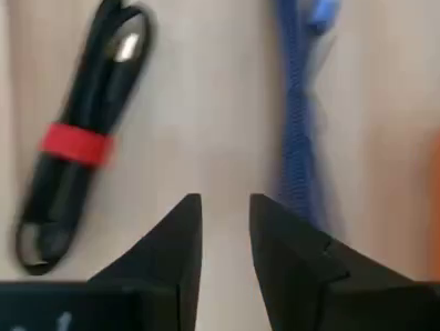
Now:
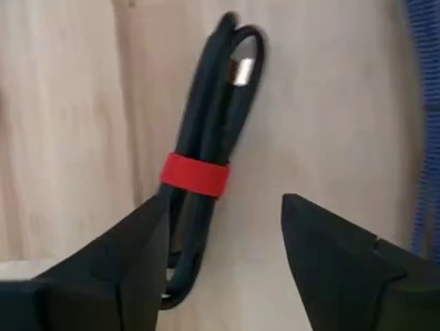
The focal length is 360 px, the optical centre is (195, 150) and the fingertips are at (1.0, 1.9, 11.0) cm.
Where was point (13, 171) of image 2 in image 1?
out of view
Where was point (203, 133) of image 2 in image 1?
[86, 102]
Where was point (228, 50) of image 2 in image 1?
[113, 26]
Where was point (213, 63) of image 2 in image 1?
[97, 36]
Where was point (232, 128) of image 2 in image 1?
[115, 100]
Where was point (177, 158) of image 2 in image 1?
[60, 127]
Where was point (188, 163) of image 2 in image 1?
[71, 133]
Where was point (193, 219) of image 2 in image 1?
[71, 188]
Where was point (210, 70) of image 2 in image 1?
[94, 41]
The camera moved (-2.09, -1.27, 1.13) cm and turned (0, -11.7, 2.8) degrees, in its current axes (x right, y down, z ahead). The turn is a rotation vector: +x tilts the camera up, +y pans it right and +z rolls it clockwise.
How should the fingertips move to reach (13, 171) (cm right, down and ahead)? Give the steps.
Same point in image 1: out of view, so can't triangulate
Depth ≈ 18.9 cm
Right of the camera = (x - centre x) × depth / focal length = (13 - 195) × 18.9 / 360 = -9.6 cm
Down from the camera = (y - centre y) × depth / focal length = (171 - 150) × 18.9 / 360 = 1.1 cm
From the fingertips = (right, down, depth) - fingertips = (-9.6, 1.1, 18.9) - (1.0, 1.9, 11.0) = (-10.6, -0.8, 7.9) cm
Would closing now pinch that exact spot? no
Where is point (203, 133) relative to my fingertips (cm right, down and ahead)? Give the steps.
Same point in image 1: (86, 102)
Lens distortion: small
With the camera's turn undone = (86, 102) rotated by (0, 11.7, -2.8) degrees = (160, 107)
Parallax in x = 160 - 203 = -43 px
Pixels from centre = 160 - 195 = -35 px
Depth = (focal length × move right - pixels from centre × move ahead) / parallax = (360 × (-2.09) - (-35) × 1.13) / (-43) = (-752.4 - (-39.55)) / (-43) = -712.85 / (-43) = 16.6 cm
Right of the camera = (x - centre x) × depth / focal length = (203 - 195) × 16.6 / 360 = 0.4 cm
Down from the camera = (y - centre y) × depth / focal length = (133 - 150) × 16.6 / 360 = -0.8 cm
From the fingertips = (right, down, depth) - fingertips = (0.4, -0.8, 16.6) - (1.0, 1.9, 11.0) = (-0.6, -2.7, 5.6) cm
Would closing now pinch that exact spot? no
